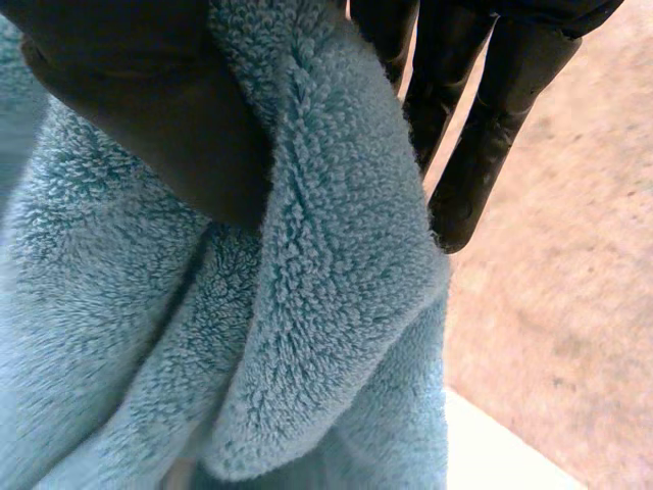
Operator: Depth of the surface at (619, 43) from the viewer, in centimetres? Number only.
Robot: 50.1
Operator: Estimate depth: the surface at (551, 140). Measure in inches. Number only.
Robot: 21.2
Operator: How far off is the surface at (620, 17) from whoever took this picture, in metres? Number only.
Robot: 0.500
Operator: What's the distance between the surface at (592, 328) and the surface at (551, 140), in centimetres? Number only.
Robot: 26.0
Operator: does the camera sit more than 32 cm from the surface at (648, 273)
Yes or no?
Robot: yes
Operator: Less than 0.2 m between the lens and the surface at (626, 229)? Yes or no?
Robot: no
